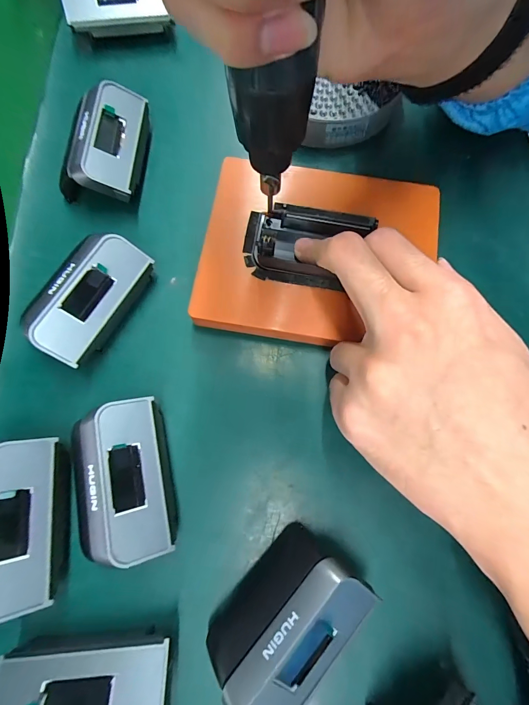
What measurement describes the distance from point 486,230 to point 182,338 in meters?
0.215

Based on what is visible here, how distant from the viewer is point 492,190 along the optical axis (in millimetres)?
230

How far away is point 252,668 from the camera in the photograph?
0.440 ft

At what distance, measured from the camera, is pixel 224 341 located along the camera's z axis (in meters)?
0.203

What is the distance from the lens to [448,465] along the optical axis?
0.123m

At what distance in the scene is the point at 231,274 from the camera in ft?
0.617

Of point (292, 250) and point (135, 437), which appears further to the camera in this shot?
point (292, 250)

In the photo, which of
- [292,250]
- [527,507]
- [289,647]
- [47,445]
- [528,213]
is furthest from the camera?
[528,213]

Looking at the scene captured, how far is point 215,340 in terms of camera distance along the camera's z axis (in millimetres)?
202

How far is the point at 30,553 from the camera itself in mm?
150

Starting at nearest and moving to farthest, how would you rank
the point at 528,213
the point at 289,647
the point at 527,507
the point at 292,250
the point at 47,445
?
the point at 527,507 → the point at 289,647 → the point at 47,445 → the point at 292,250 → the point at 528,213

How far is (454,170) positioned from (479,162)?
0.019 meters

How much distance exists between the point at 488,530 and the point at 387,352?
0.243 feet

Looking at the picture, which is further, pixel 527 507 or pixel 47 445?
pixel 47 445

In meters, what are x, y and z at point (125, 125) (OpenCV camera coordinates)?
(-0.091, -0.149, 0.212)

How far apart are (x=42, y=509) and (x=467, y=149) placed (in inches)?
13.56

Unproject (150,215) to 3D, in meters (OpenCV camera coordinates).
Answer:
(-0.078, -0.094, 0.222)

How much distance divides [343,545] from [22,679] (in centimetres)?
15.3

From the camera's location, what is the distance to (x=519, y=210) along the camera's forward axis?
22.3 centimetres

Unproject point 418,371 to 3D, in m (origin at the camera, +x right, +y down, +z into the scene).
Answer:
(0.059, 0.007, 0.124)

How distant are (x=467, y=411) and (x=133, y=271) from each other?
17.9cm

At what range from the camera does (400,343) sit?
127 mm

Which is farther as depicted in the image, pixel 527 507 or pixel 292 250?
pixel 292 250
